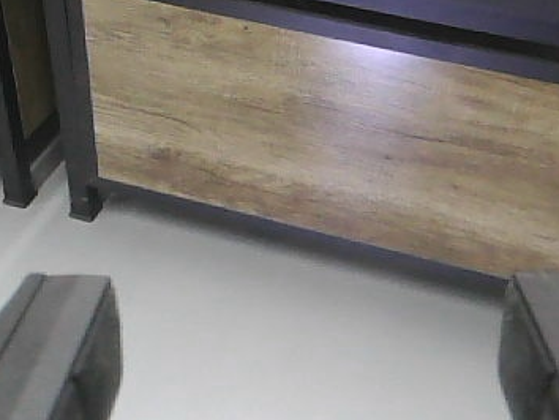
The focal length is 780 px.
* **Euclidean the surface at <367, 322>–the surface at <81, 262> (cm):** 52.9
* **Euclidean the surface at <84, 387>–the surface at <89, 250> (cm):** 143.1
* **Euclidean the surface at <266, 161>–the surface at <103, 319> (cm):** 118.7
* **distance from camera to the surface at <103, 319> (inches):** 5.3
